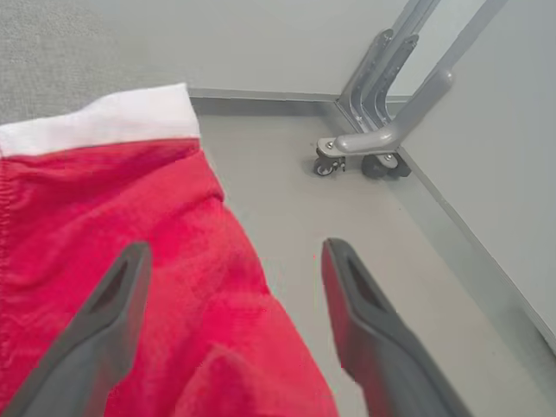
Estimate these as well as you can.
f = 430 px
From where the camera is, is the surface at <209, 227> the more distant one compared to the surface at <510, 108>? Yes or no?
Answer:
No
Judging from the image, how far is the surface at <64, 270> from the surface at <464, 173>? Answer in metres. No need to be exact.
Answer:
0.68m
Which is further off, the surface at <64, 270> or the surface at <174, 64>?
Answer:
The surface at <174, 64>
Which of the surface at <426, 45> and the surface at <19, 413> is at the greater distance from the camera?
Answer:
The surface at <426, 45>
